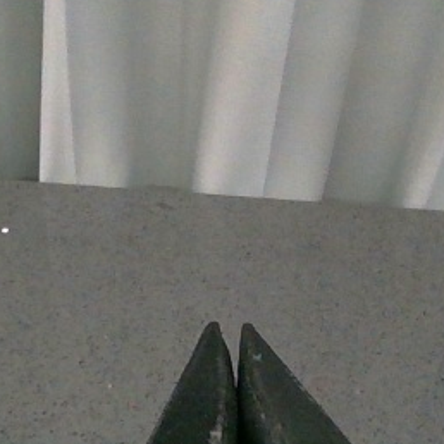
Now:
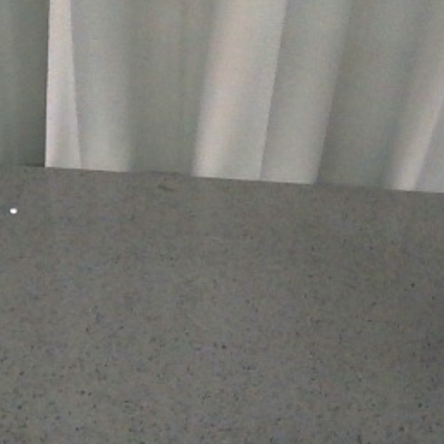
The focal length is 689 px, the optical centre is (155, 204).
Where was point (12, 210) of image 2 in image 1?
[4, 229]
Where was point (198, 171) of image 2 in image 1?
[199, 187]
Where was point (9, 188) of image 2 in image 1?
[1, 205]
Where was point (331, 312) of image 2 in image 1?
[339, 343]
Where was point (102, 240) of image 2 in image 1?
[97, 262]
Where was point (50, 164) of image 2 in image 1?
[44, 179]
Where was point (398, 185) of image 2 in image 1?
[407, 203]
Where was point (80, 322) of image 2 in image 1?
[73, 354]
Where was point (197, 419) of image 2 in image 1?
out of view
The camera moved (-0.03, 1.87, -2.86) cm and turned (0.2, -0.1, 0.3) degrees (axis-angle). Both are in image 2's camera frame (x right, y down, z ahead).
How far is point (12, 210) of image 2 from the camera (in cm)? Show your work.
Match in image 1: (4, 229)
Lens distortion: small
With the camera's turn undone = (4, 229) rotated by (-0.2, 0.1, -0.3) degrees = (5, 232)
Shift in y = 232 - 210 = 22 px
Pixels from centre = 232 - 204 = 28 px
Depth = (focal length * move down - pixels from centre * move ahead) / shift = (689 * 1.87 - 28 * (-2.86)) / 22 = (1288.43 - (-80.08)) / 22 = 1368.51 / 22 = 62.2 cm
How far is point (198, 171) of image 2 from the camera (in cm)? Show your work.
Match in image 1: (199, 187)
Lens distortion: small
With the camera's turn undone = (199, 187) rotated by (-0.2, 0.1, -0.3) degrees = (200, 189)
Shift in y = 189 - 171 = 18 px
Pixels from centre = 189 - 204 = -15 px
Depth = (focal length * move down - pixels from centre * move ahead) / shift = (689 * 1.87 - (-15) * (-2.86)) / 18 = (1288.43 - 42.9) / 18 = 1245.53 / 18 = 69.2 cm
